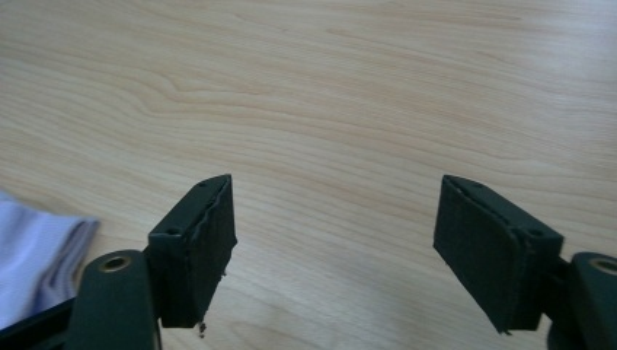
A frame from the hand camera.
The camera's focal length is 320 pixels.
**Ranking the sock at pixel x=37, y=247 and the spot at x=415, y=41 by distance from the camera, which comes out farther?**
the spot at x=415, y=41

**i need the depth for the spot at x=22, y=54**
272 mm

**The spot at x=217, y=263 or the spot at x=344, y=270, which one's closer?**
the spot at x=217, y=263

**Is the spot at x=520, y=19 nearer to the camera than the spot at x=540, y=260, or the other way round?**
the spot at x=540, y=260

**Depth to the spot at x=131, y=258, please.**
66 mm

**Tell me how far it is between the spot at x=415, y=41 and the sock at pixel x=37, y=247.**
262 mm

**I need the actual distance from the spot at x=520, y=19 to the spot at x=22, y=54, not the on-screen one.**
412 mm

